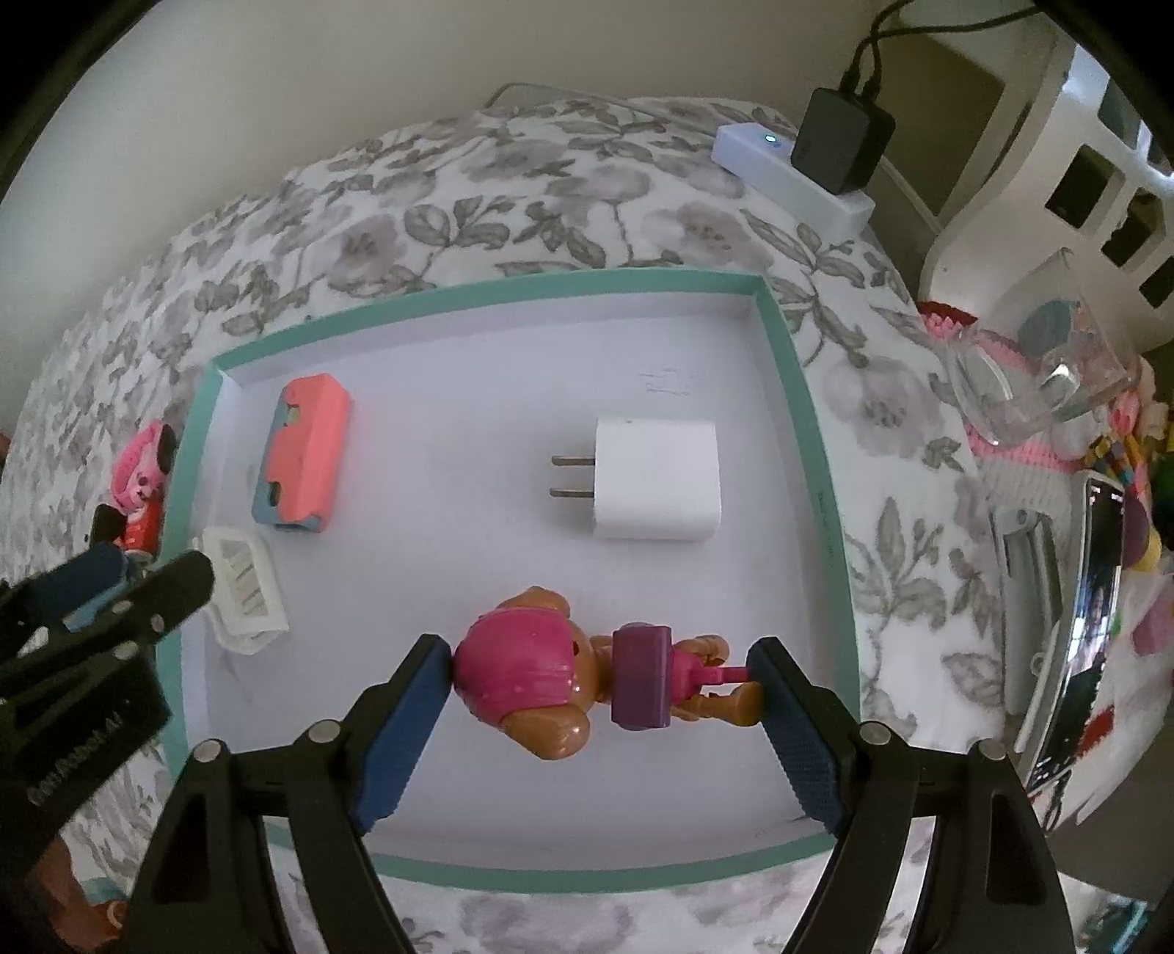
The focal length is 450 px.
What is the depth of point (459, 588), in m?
0.17
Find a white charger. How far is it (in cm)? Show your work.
Location: (658, 485)
Edges: (634, 539), (638, 418)
Apparent size = √((638 − 634)² + (539 − 418)²) = 121 px
True size ≈ 4.1 cm
Distance = focal length × true size ÷ apparent size = 450 × 4.1 ÷ 121 = 15.2 cm
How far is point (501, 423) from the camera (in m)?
0.18
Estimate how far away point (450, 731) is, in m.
0.15
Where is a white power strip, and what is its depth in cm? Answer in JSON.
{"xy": [756, 153], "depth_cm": 21.3}
